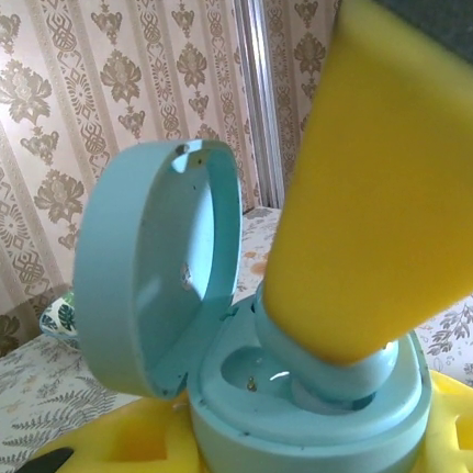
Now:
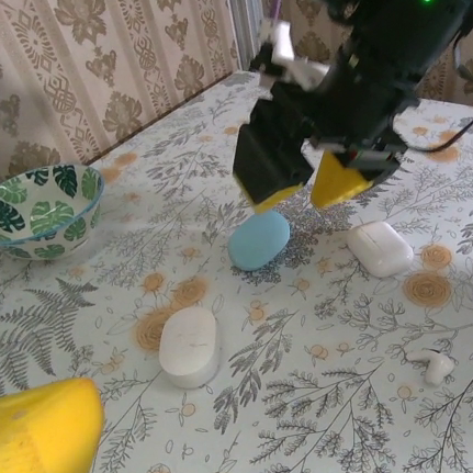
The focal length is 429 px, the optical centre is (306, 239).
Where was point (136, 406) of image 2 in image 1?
hidden
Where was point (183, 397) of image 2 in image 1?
hidden
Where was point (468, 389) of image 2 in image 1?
hidden
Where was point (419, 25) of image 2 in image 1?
moved
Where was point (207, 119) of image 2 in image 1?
hidden
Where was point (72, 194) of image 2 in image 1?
hidden
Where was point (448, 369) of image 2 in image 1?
hidden
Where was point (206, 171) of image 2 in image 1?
hidden
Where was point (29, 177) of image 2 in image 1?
hidden
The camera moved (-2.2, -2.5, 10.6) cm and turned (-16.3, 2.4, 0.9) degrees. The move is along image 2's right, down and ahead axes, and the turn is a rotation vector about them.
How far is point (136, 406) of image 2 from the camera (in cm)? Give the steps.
Same point in image 1: hidden, so can't triangulate
Depth ~ 29.8 cm
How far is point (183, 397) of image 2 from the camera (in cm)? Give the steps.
Same point in image 1: hidden, so can't triangulate
Depth ~ 30.1 cm
